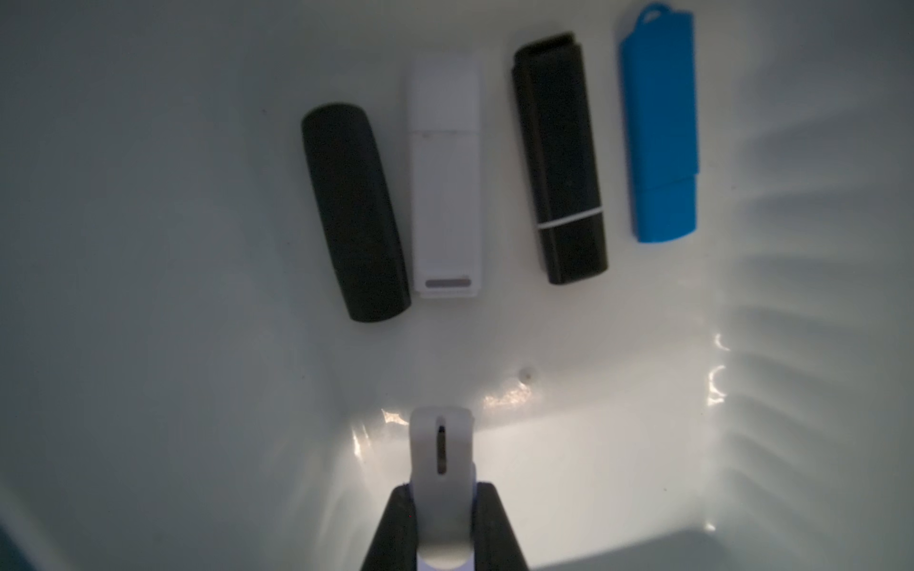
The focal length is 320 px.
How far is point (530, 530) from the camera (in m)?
0.132
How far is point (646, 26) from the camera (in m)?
0.080
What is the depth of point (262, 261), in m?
0.093
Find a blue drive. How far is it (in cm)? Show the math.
Position in the image: (658, 48)
Edges: (626, 123), (696, 121)
Span in pixels = √((696 - 626)² + (123 - 121)²) = 70 px
Actual span ≈ 1.8 cm
Distance = focal length × actual span / span in pixels = 320 × 1.8 / 70 = 8.2 cm
